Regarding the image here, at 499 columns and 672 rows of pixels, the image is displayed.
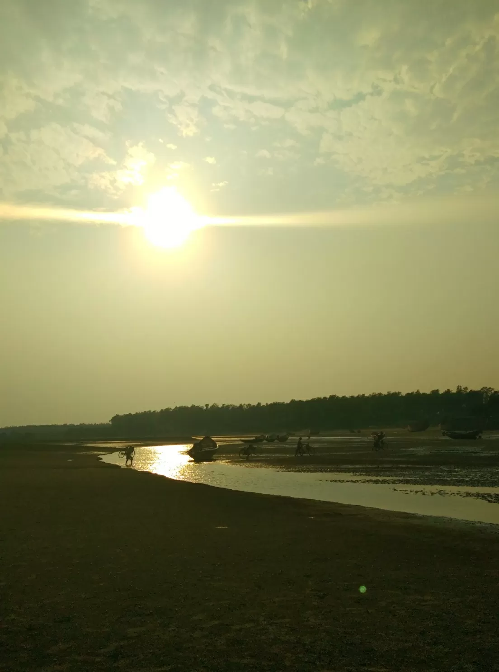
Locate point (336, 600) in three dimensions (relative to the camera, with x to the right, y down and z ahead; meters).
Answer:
(1.54, 4.72, 9.95)

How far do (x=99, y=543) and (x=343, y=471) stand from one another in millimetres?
28304

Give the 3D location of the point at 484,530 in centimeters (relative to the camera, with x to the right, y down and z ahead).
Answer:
(705, 582, 1672)

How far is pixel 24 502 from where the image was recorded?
78.7 feet

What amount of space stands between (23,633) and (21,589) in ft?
8.51

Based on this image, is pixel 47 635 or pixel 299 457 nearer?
pixel 47 635

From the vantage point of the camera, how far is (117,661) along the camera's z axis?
738 centimetres

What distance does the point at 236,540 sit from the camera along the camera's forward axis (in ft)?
51.5

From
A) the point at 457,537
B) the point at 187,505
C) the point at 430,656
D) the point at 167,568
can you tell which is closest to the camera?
the point at 430,656

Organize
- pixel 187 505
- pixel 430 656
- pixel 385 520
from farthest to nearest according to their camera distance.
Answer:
pixel 187 505, pixel 385 520, pixel 430 656

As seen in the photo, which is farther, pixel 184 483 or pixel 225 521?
pixel 184 483

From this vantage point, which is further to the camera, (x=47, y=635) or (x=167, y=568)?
(x=167, y=568)

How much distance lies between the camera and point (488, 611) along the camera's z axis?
9211 millimetres

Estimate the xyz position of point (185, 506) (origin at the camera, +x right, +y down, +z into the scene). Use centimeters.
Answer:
(-267, 704, 2309)

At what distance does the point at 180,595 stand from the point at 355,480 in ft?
83.7

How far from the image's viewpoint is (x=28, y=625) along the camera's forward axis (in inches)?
343

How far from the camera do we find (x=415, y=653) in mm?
7570

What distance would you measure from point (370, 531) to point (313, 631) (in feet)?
29.1

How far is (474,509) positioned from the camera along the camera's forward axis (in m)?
21.2

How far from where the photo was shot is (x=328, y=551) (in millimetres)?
14125

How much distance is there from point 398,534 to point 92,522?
32.6 ft

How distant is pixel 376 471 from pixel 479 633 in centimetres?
3191

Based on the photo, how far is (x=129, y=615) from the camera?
364 inches
